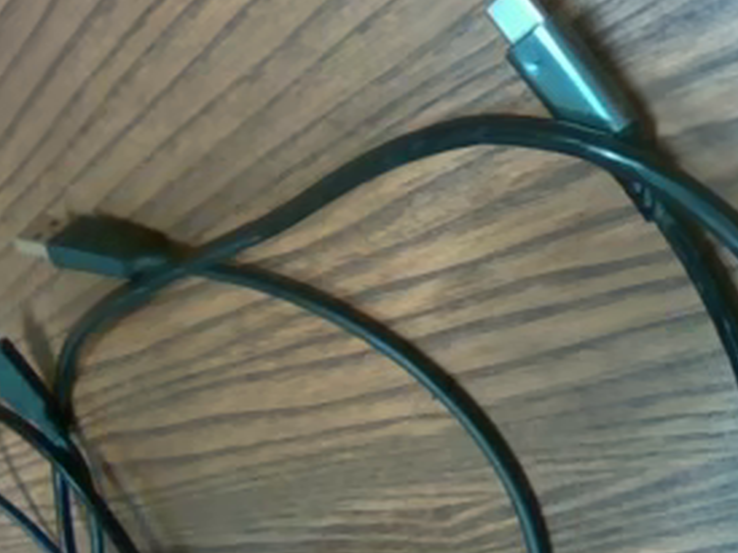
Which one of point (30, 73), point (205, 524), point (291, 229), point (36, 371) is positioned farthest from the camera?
point (36, 371)

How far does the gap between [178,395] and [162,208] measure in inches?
2.11

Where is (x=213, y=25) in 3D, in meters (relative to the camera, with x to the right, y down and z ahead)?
(-0.032, -0.052, 0.184)

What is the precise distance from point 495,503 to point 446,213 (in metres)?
0.06

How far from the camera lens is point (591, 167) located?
0.15 meters

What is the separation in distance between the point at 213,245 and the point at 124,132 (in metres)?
0.04

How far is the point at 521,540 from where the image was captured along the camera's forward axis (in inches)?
7.22

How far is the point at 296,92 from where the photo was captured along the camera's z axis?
6.98 inches

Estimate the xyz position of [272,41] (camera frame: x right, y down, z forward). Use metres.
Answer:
(-0.019, -0.047, 0.177)

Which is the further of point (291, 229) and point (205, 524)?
point (205, 524)

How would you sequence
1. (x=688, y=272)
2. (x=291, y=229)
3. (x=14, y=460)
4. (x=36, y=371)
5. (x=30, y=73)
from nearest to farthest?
(x=688, y=272) < (x=291, y=229) < (x=30, y=73) < (x=36, y=371) < (x=14, y=460)

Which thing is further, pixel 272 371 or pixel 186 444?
pixel 186 444

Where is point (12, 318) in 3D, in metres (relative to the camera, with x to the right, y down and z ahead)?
(-0.110, 0.013, 0.272)

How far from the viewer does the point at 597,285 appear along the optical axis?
6.01 inches

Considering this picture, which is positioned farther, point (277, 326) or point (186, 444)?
point (186, 444)

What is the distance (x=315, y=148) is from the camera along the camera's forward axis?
17.9 centimetres

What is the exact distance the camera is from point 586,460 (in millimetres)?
167

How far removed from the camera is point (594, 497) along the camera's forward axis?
0.553ft

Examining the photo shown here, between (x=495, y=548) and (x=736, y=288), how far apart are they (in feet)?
0.27

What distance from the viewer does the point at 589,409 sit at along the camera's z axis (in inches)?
6.40

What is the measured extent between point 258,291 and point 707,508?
0.11m

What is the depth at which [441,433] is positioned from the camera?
0.19 meters
